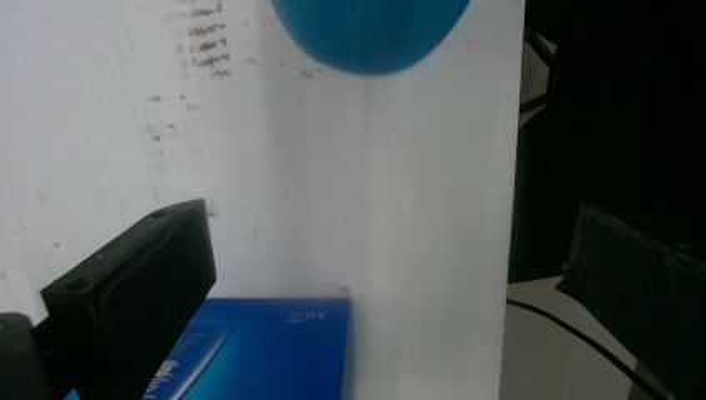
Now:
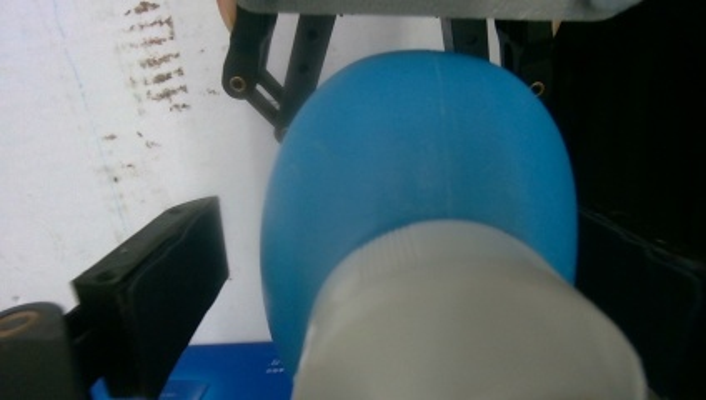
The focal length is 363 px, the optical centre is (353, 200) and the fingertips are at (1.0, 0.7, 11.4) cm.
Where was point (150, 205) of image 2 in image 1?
[187, 164]
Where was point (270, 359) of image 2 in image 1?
[288, 311]
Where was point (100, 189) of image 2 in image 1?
[142, 146]
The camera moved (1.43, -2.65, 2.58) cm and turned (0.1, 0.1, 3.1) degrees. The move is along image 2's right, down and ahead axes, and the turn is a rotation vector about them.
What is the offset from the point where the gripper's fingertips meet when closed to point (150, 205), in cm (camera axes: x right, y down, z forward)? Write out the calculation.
In image 1: (187, 164)
Lens distortion: small
Without the rotation = (187, 164) rotated by (-0.1, -0.1, -3.1) degrees = (185, 174)
Disparity in x = 185 - 150 = 35 px
Pixels from centre = 185 - 353 = -168 px
Depth = (focal length · move right - pixels from centre · move ahead) / disparity = (363 · 1.43 - (-168) · 2.58) / 35 = (519.09 - (-433.44)) / 35 = 952.53 / 35 = 27.2 cm
Right of the camera = (x - centre x) · depth / focal length = (150 - 353) · 27.2 / 363 = -15.2 cm
Down from the camera = (y - centre y) · depth / focal length = (205 - 200) · 27.2 / 363 = 0.4 cm
Offset = (right, down, depth) - fingertips = (-15.2, 0.4, 27.2) - (1.0, 0.7, 11.4) = (-16.2, -0.3, 15.8) cm
Is that point where the fingertips would close? no
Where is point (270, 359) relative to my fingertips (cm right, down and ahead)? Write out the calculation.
In image 1: (288, 311)
Lens distortion: small
Without the rotation = (288, 311) rotated by (-0.1, -0.1, -3.1) degrees = (293, 315)
Disparity in y = 315 - 359 = -44 px
Pixels from centre = 315 - 200 = 115 px
Depth = (focal length · move down - pixels from centre · move ahead) / disparity = (363 · (-2.65) - 115 · 2.58) / (-44) = (-961.95 - 296.7) / (-44) = -1258.65 / (-44) = 28.6 cm
Right of the camera = (x - centre x) · depth / focal length = (270 - 353) · 28.6 / 363 = -6.5 cm
Down from the camera = (y - centre y) · depth / focal length = (359 - 200) · 28.6 / 363 = 12.5 cm
Offset = (right, down, depth) - fingertips = (-6.5, 12.5, 28.6) - (1.0, 0.7, 11.4) = (-7.5, 11.8, 17.2) cm
Is that point where the fingertips would close? no
